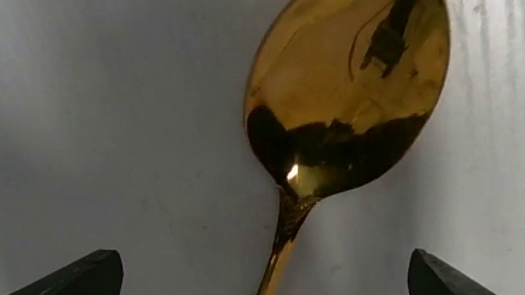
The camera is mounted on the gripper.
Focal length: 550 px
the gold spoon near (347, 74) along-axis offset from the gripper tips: 1.0cm.
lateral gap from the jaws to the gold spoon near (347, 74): Right: 1.9cm.
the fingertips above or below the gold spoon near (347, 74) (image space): Below.
